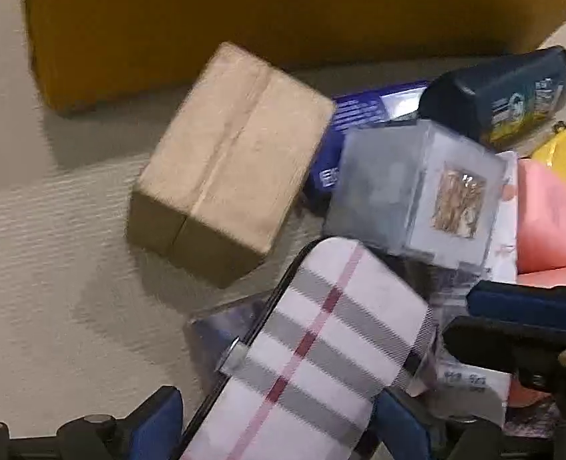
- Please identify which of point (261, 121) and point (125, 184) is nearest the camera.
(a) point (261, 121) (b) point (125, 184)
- a
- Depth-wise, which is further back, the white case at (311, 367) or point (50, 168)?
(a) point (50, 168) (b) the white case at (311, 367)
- a
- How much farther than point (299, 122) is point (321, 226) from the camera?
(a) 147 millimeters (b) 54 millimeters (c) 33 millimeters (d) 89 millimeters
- b
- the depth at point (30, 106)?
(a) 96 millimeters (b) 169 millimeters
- b
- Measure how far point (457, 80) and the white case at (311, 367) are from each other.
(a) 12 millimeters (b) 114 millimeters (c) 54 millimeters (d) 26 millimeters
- b
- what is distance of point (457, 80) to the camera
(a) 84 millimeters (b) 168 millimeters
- b
